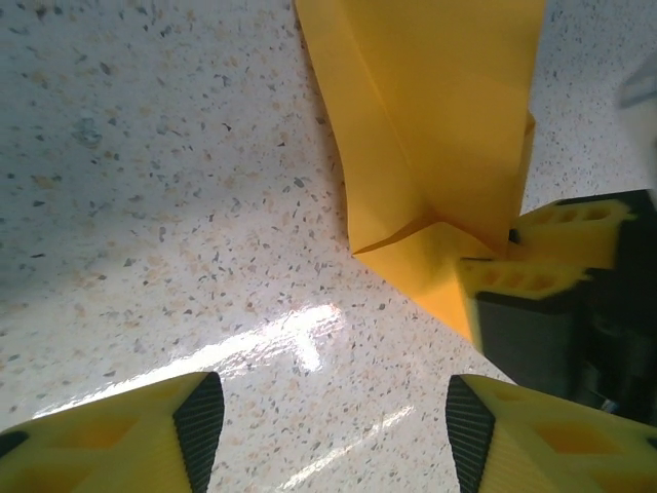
For the surface at <306, 166> and the surface at <438, 254>, whose distance to the camera is larger? the surface at <438, 254>
Find the distance between the surface at <301, 313> and the camera. about 16.8 cm
distance from the surface at <306, 166> to the surface at <329, 89>? about 3.2 cm
The surface at <433, 344> and the surface at <329, 89>: which is further from the camera? the surface at <433, 344>
In the actual world, the surface at <433, 344> is how far from the surface at <438, 254>? about 5.5 cm
So how much further back is the surface at <259, 264> than the surface at <82, 176>, then? about 3.6 cm
what is distance between the surface at <301, 313> and the surface at <82, 176> about 9.4 cm
